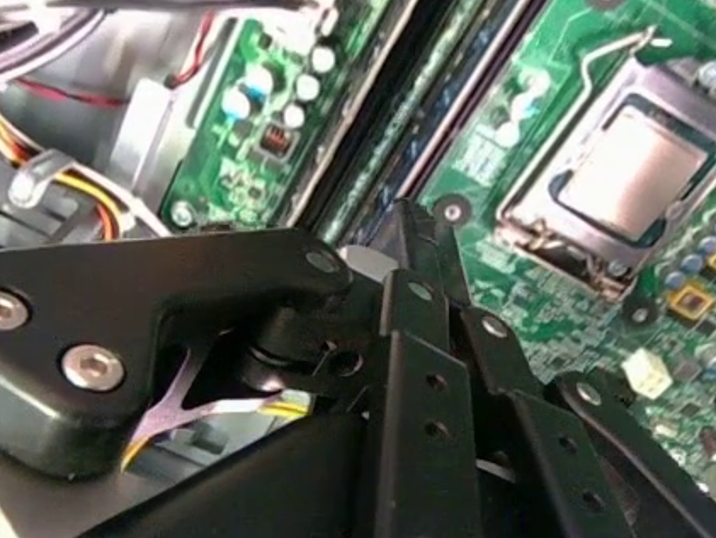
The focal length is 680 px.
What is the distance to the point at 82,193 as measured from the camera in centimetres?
19.5

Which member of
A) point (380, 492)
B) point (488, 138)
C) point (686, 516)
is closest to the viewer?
point (380, 492)

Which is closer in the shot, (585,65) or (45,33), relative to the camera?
(45,33)

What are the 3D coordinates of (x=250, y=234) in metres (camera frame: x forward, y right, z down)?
(0.113, -0.018, -0.006)

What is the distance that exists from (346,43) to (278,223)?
55mm

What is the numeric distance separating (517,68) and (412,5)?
4.0cm

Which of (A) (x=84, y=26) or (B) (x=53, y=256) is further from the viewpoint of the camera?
(A) (x=84, y=26)

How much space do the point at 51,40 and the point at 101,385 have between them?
10.5cm

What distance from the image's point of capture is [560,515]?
0.257 feet

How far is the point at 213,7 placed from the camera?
0.144m

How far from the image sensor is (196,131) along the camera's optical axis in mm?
205

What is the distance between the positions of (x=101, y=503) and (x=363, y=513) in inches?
1.10

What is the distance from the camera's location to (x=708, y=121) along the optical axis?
0.616 feet

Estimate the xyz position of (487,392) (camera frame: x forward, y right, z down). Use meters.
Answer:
(0.106, 0.021, 0.020)

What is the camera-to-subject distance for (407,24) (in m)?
0.179

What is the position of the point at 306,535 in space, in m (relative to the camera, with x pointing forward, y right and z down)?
(0.069, -0.005, 0.027)

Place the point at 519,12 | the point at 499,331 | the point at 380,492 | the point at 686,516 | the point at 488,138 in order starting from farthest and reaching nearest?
the point at 488,138
the point at 519,12
the point at 499,331
the point at 686,516
the point at 380,492

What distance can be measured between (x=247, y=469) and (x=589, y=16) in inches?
6.23

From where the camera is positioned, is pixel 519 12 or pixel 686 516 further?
pixel 519 12

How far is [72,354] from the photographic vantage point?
0.238 ft

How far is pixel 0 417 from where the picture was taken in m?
0.068

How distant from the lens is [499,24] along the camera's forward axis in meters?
0.180

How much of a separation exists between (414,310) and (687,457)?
0.652 ft
